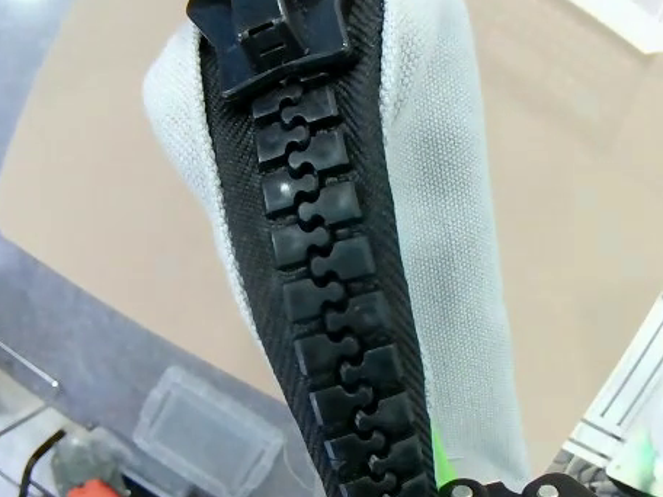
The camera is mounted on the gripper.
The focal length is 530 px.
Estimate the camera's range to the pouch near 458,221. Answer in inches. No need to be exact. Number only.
5
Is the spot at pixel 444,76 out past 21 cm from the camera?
no
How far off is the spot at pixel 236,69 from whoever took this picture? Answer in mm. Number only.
79
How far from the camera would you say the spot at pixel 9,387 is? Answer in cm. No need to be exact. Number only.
153
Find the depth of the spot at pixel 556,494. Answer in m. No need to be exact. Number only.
0.09
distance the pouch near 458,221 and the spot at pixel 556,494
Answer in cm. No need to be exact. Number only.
6
